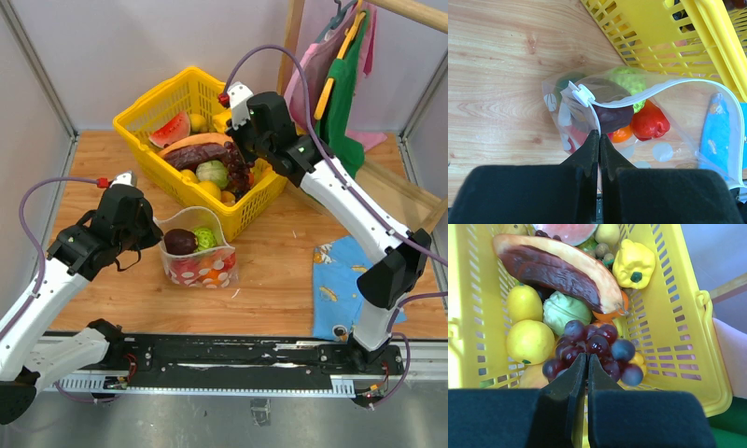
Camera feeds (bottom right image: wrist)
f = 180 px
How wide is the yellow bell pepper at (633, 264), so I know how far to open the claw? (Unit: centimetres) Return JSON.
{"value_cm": 7.2}
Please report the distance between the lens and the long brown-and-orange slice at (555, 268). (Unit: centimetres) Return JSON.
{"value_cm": 31.4}
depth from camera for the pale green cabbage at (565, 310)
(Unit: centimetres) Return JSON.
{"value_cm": 33.1}
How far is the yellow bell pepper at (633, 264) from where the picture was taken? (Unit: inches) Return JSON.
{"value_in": 12.0}
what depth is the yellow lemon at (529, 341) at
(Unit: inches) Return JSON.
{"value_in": 11.4}
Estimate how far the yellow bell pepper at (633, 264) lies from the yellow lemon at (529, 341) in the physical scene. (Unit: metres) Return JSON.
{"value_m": 0.212}
